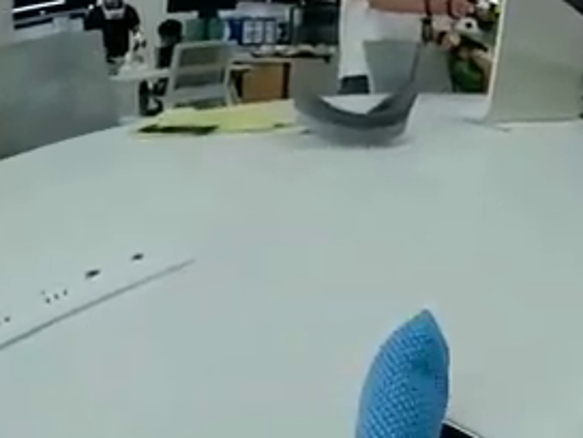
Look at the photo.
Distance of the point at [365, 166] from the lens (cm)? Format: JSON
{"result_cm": 51}
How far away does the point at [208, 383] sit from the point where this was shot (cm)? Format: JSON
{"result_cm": 19}
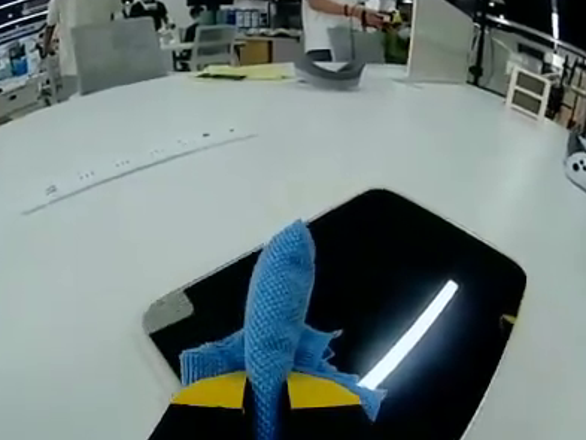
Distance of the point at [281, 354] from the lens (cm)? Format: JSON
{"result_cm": 10}
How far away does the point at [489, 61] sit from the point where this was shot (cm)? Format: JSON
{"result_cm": 154}
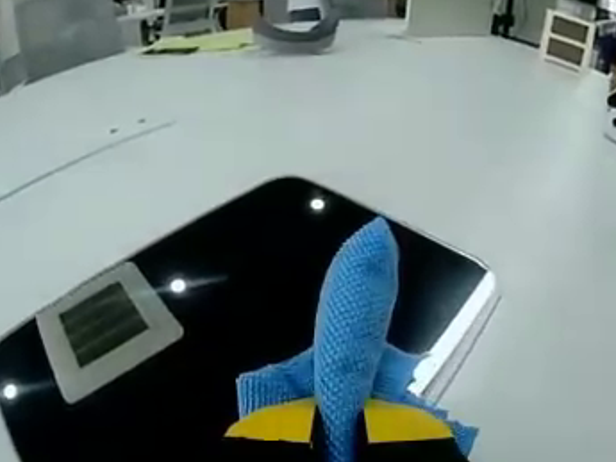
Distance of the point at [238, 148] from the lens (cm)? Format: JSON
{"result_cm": 31}
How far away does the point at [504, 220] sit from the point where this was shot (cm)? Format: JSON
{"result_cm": 23}
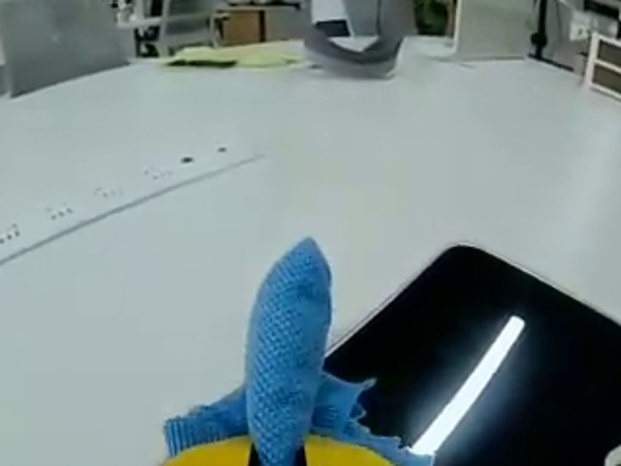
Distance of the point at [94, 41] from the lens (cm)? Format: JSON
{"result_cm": 121}
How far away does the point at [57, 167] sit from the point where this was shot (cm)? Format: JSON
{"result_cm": 32}
